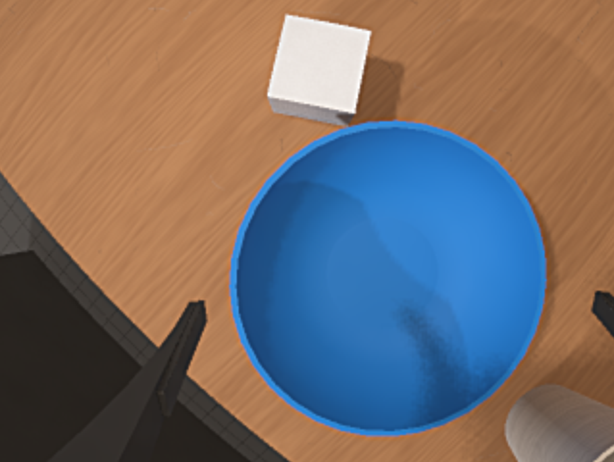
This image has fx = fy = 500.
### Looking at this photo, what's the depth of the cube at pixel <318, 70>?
22.1 centimeters

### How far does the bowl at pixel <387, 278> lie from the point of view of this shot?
26.3 centimeters

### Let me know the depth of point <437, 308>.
26.3 centimeters

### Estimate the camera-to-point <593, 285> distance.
26.6 centimeters

